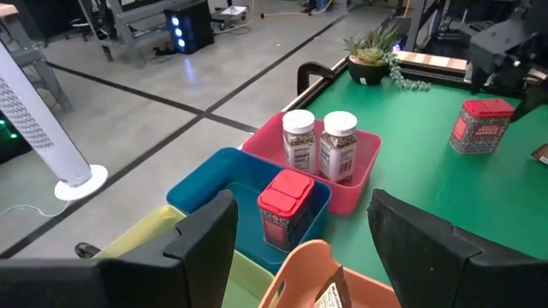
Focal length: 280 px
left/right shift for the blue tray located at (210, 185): 110 millimetres to the left
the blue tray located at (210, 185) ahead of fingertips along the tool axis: 278 millimetres
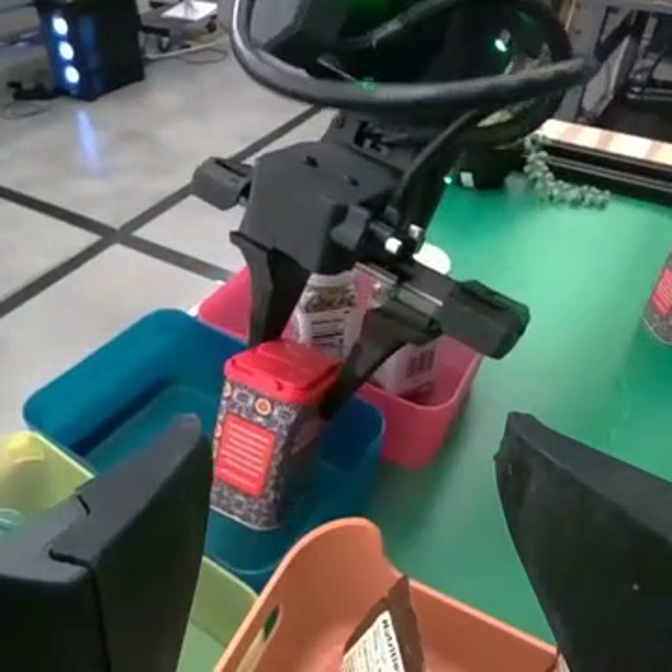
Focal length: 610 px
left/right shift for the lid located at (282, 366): 18 millimetres to the left
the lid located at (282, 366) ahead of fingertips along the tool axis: 190 millimetres
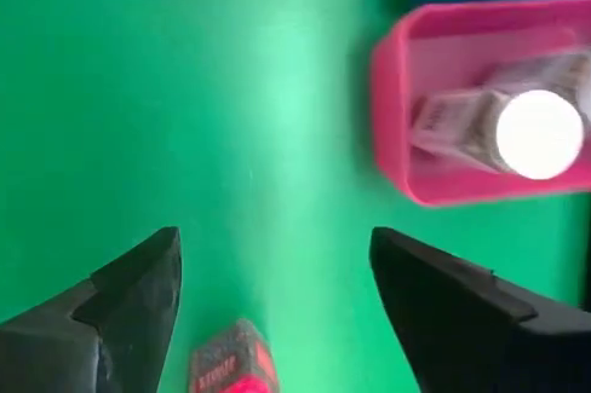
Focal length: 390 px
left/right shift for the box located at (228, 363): 24 millimetres to the left
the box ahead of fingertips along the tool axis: 136 millimetres
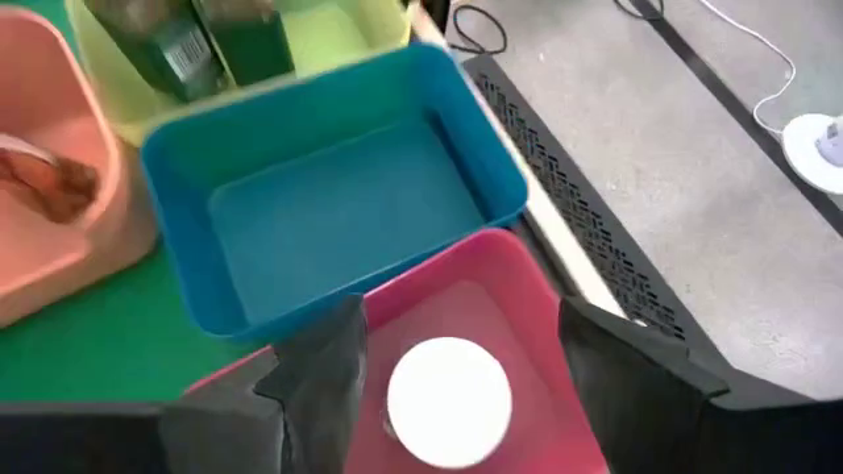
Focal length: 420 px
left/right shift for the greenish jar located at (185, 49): 165 millimetres to the left
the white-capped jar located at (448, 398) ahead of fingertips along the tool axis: 35 millimetres
